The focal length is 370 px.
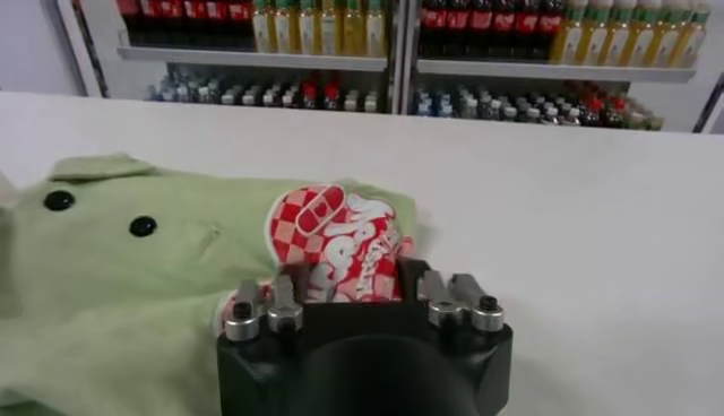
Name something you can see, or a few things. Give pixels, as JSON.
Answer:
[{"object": "graphic", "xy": [341, 233]}]

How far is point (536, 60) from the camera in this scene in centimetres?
108.1

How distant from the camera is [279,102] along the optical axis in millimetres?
1255
